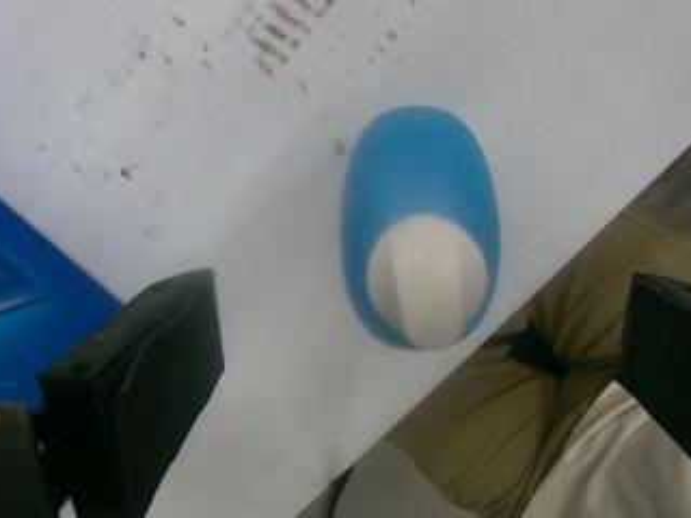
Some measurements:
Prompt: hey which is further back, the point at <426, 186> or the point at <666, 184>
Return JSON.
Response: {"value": "point at <666, 184>"}

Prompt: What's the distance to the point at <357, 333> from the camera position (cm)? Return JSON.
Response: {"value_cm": 33.3}

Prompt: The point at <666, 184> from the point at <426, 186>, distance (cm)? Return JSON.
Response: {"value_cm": 97.7}

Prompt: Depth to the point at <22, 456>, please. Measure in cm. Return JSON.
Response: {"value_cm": 5.7}

